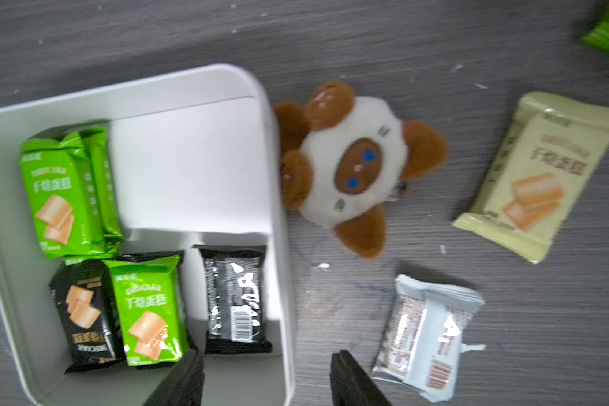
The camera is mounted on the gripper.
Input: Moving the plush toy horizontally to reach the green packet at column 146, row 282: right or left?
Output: left
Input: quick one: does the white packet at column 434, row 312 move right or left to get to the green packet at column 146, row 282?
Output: left
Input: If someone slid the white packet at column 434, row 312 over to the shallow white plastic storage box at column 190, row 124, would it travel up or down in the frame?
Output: up
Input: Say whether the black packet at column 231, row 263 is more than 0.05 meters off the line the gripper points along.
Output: no
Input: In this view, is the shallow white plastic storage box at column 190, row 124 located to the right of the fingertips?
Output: no
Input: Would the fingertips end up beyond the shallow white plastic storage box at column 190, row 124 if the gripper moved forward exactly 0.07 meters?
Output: no
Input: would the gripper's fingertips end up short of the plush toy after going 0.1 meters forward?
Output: no
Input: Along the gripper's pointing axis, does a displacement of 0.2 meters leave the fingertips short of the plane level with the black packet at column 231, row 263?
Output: no
